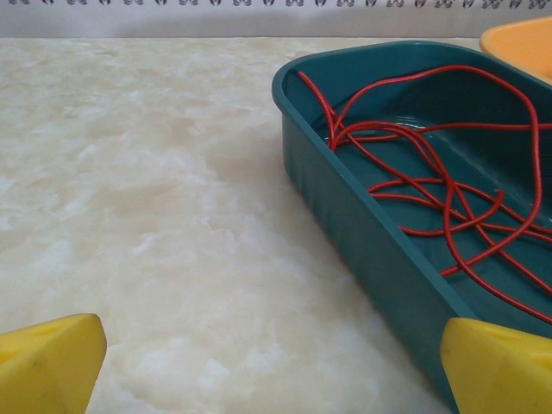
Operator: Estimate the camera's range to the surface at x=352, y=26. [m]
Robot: 0.408 metres
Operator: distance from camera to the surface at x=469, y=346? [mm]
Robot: 83 millimetres
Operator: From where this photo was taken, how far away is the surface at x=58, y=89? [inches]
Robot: 12.2 inches
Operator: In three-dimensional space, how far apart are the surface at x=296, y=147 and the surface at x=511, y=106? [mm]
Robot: 139 millimetres
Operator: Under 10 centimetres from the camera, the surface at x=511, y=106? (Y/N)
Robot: N
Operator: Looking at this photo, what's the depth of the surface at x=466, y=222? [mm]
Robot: 204 millimetres
